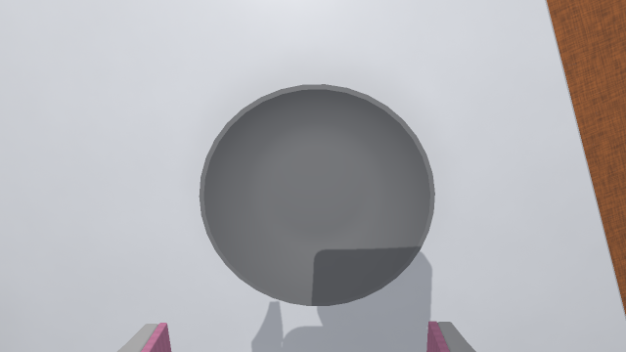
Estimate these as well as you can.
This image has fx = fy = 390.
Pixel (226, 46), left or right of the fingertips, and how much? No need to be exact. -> 6 cm left
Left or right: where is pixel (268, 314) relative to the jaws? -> left
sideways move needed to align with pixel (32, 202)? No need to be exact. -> 21 cm left
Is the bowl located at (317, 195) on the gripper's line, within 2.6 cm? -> yes
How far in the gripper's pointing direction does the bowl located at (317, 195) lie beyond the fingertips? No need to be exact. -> 17 cm
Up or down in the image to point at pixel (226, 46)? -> up
